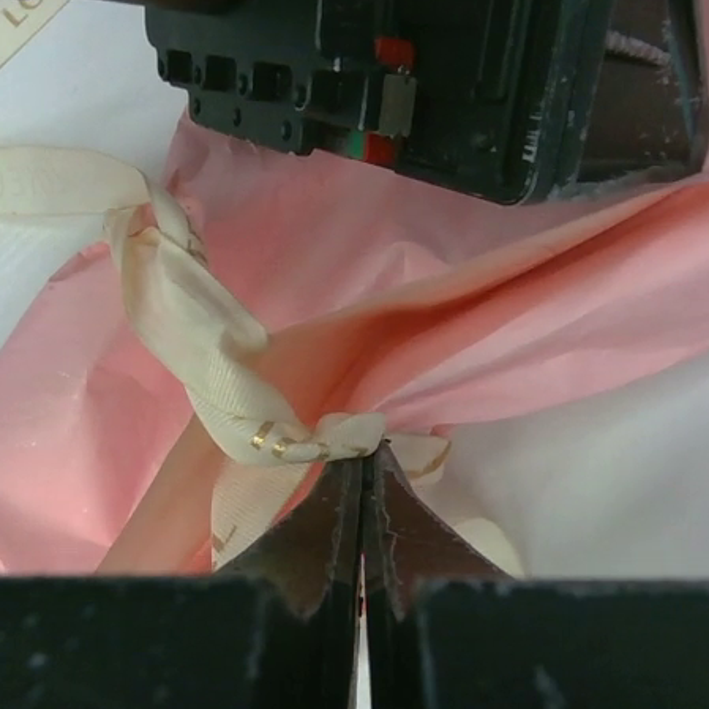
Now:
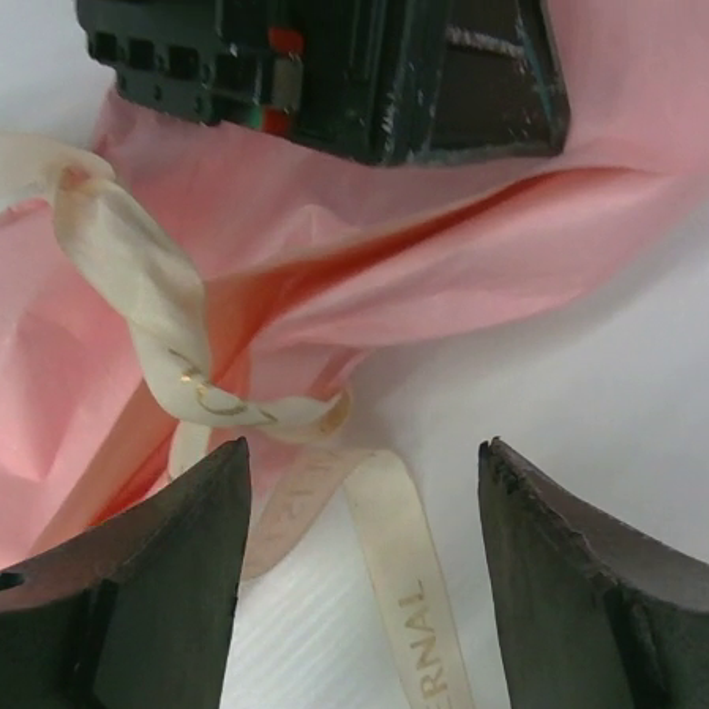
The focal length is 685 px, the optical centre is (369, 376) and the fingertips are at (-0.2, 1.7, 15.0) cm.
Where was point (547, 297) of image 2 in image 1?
[683, 347]
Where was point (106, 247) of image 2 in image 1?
[164, 305]
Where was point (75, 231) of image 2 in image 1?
[135, 287]
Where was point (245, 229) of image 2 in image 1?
[329, 269]
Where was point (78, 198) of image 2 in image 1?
[140, 249]
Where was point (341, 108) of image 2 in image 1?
[465, 132]
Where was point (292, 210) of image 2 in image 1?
[382, 248]
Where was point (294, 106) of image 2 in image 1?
[404, 131]
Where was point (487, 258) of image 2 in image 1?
[612, 296]
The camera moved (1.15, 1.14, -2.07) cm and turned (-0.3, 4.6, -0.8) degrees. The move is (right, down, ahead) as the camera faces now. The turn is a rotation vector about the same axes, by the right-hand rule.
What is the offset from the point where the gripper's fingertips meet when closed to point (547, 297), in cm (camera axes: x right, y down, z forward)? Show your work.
Match in image 1: (683, 347)
Lens distortion: small
With the camera's turn undone = (683, 347) rotated by (0.3, -4.6, 0.8) degrees = (619, 348)
Parallax in x = 619 - 547 = 72 px
Pixels from centre = 619 - 369 = 250 px
Depth = (focal length * move right - pixels from centre * move ahead) / parallax = (685 * 1.15 - 250 * (-2.07)) / 72 = (787.75 - (-517.5)) / 72 = 1305.25 / 72 = 18.1 cm
Right of the camera = (x - centre x) * depth / focal length = (547 - 369) * 18.1 / 685 = 4.7 cm
Down from the camera = (y - centre y) * depth / focal length = (297 - 376) * 18.1 / 685 = -2.1 cm
From the fingertips = (right, down, depth) - fingertips = (4.7, -2.1, 18.1) - (-0.2, 1.7, 15.0) = (4.9, -3.8, 3.1) cm
Between the fingers? no
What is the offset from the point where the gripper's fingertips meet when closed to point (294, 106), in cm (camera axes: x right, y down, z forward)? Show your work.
Match in image 1: (404, 131)
Lens distortion: small
With the camera's turn undone = (404, 131) rotated by (0.3, -4.6, 0.8) degrees = (352, 127)
Parallax in x = 352 - 294 = 58 px
Pixels from centre = 352 - 369 = -17 px
Depth = (focal length * move right - pixels from centre * move ahead) / parallax = (685 * 1.15 - (-17) * (-2.07)) / 58 = (787.75 - 35.19) / 58 = 752.56 / 58 = 13.0 cm
Right of the camera = (x - centre x) * depth / focal length = (294 - 369) * 13.0 / 685 = -1.4 cm
Down from the camera = (y - centre y) * depth / focal length = (106 - 376) * 13.0 / 685 = -5.1 cm
From the fingertips = (right, down, depth) - fingertips = (-1.4, -5.1, 13.0) - (-0.2, 1.7, 15.0) = (-1.2, -6.8, -2.0) cm
Between the fingers? no
